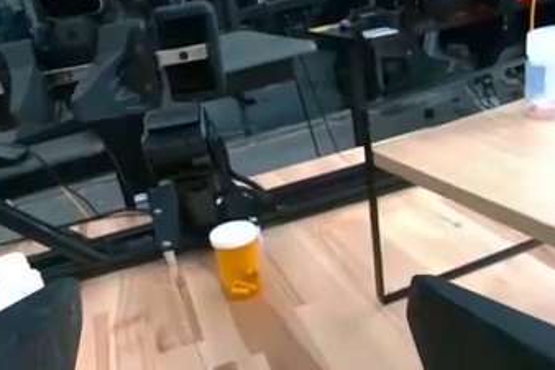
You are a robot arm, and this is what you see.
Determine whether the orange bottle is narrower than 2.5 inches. yes
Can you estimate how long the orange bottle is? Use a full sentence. Based on the photo, the length of the orange bottle is estimated at 3.0 inches.
